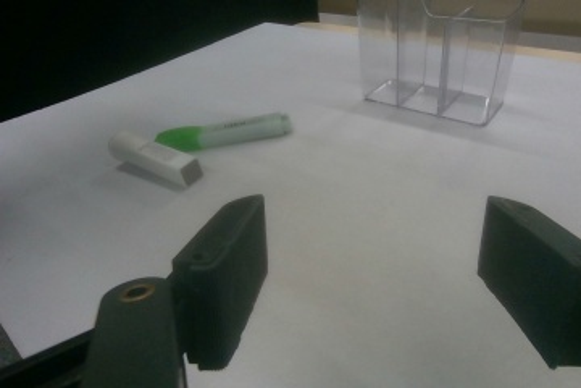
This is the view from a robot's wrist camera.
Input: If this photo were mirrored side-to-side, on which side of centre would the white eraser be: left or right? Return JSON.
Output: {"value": "right"}
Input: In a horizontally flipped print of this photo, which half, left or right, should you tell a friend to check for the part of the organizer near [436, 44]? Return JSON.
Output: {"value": "left"}
